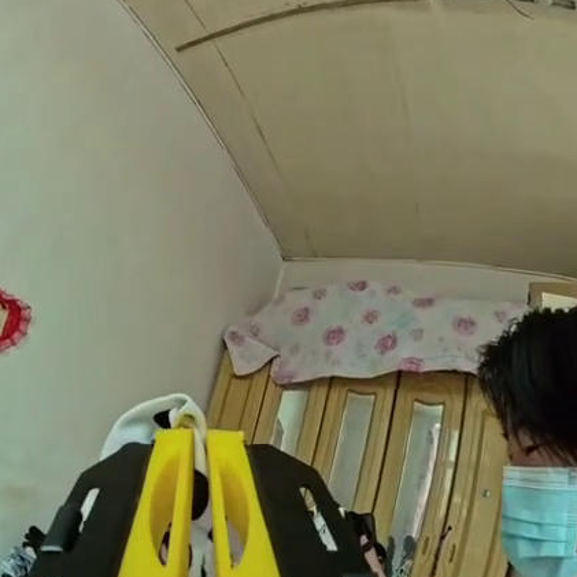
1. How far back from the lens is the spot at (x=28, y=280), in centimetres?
148.3 cm.
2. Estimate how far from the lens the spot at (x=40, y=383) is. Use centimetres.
146.3 cm.
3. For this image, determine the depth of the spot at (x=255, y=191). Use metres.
3.730 m.
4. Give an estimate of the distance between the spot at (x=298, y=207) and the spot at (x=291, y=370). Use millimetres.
1763 mm.
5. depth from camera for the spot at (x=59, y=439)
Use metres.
1.506 m.
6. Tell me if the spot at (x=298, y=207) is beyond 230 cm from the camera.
Yes.
